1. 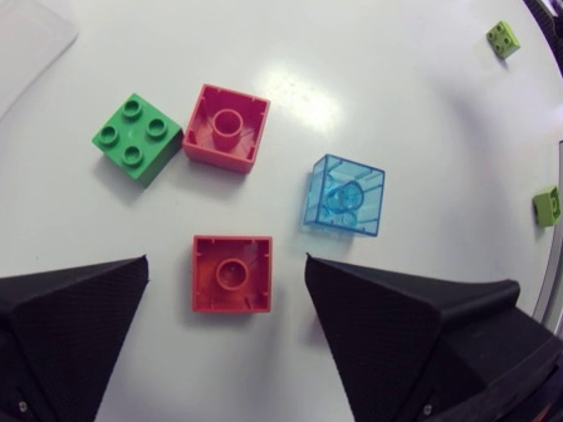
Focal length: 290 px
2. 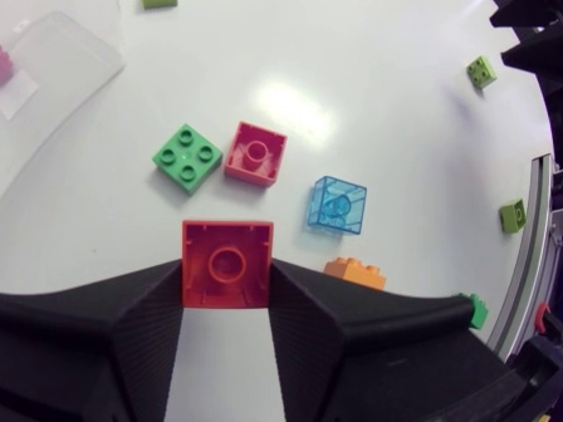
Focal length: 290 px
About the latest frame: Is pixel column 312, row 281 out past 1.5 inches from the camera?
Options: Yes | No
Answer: Yes
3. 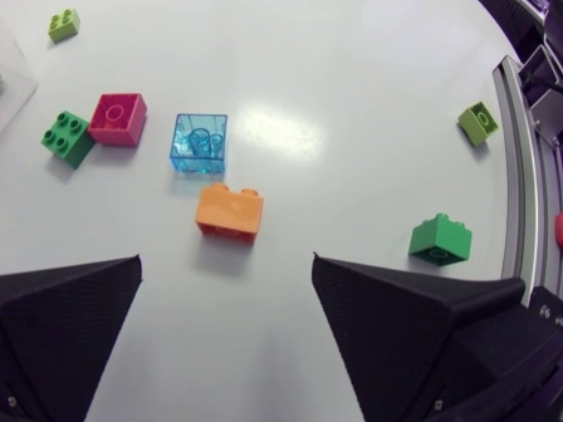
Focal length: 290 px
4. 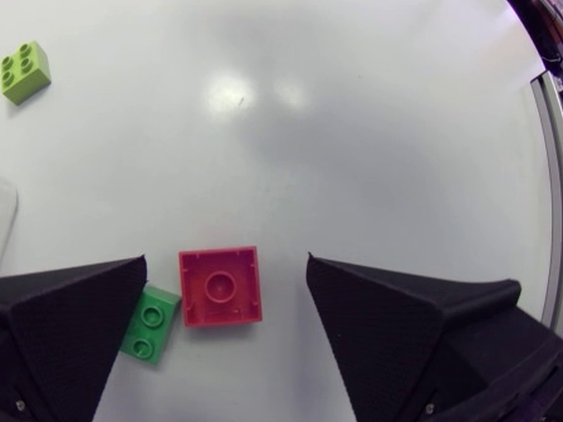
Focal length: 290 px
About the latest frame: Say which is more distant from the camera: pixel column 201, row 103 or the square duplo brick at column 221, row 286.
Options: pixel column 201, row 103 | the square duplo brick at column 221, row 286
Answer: pixel column 201, row 103
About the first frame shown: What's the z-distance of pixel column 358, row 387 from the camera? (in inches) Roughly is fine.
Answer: 3 inches
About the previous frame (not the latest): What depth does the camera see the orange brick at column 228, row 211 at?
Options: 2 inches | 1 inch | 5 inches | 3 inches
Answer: 5 inches
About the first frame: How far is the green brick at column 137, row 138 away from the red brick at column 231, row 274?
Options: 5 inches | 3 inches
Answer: 3 inches
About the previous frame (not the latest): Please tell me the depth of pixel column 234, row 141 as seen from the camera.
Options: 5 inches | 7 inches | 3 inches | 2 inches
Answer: 7 inches
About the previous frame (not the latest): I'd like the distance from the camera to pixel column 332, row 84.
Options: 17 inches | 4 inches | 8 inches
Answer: 8 inches
